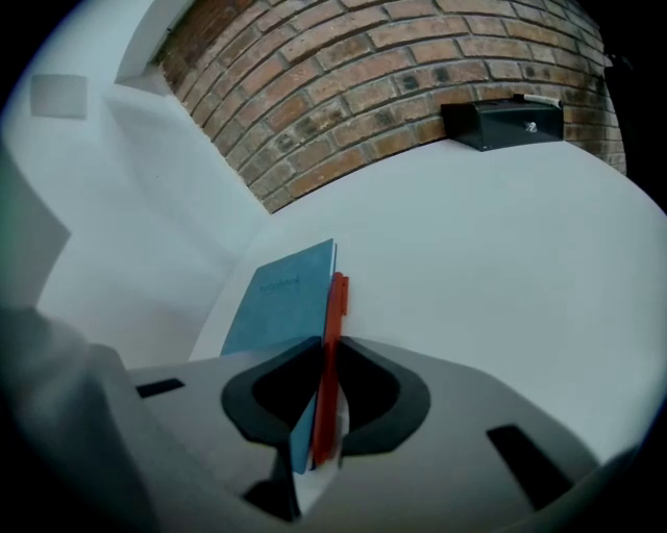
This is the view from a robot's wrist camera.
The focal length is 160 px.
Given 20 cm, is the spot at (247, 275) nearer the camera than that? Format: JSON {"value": false}
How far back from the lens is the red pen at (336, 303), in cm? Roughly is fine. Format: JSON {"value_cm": 13}
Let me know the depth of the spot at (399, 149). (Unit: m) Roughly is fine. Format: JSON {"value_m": 0.31}
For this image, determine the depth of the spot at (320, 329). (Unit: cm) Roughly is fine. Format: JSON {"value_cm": 13}
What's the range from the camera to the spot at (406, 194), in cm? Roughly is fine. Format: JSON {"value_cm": 20}
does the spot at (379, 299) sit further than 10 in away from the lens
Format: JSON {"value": false}
